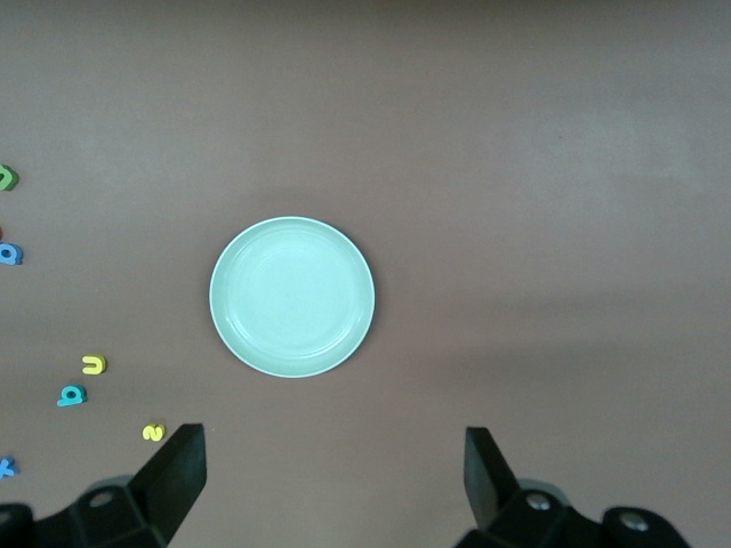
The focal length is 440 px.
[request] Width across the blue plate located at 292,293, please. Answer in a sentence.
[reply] Side to side, the width of the blue plate located at 292,293 is about 0.198 m.
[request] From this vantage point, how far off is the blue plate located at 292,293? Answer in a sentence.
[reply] The camera sees the blue plate located at 292,293 at a depth of 0.554 m.
